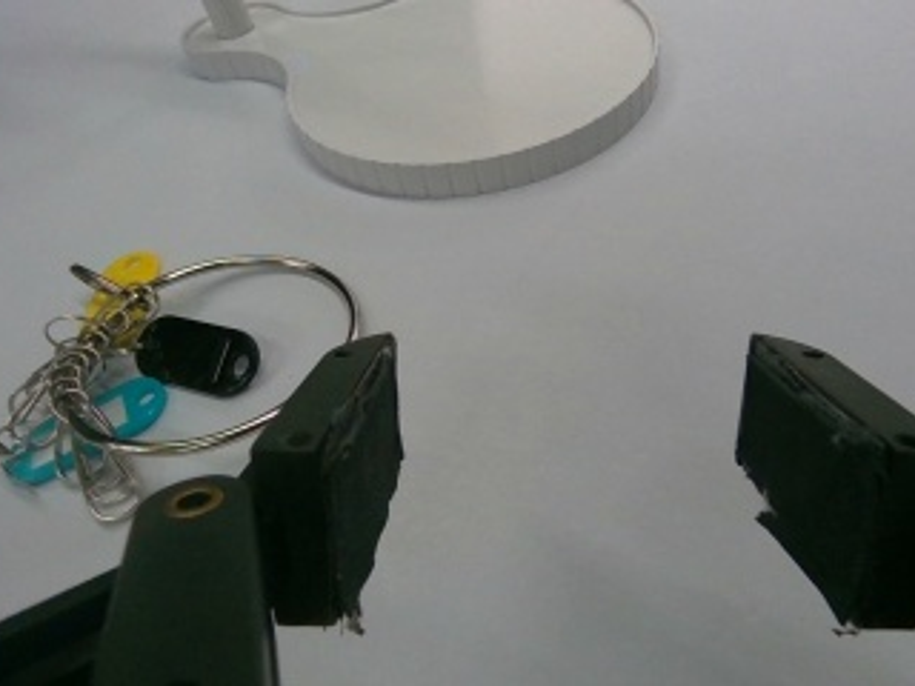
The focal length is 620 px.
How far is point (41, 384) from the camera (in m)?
0.192
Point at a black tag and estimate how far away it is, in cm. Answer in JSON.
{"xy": [198, 355], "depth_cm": 19.5}
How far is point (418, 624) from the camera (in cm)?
14.5
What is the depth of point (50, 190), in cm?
27.8
